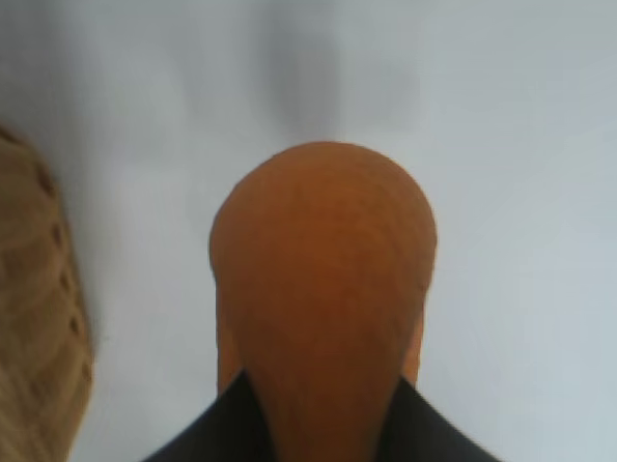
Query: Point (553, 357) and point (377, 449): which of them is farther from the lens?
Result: point (553, 357)
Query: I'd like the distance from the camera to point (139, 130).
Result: about 8.4 in
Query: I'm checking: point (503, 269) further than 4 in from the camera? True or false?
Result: true
